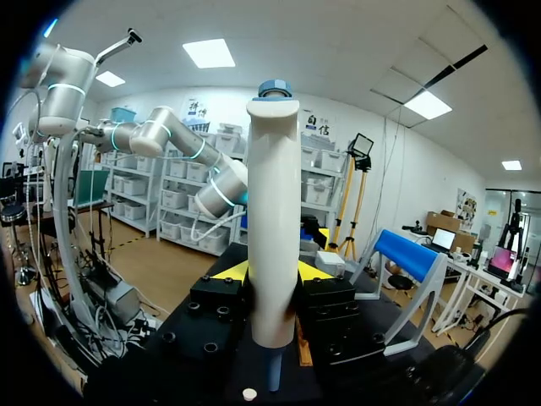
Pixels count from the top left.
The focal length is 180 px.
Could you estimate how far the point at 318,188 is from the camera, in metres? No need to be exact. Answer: 2.0
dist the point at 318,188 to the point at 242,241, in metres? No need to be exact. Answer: 1.2
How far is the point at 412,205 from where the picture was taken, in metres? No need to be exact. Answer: 2.5
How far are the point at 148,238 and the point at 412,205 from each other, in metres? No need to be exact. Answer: 4.4
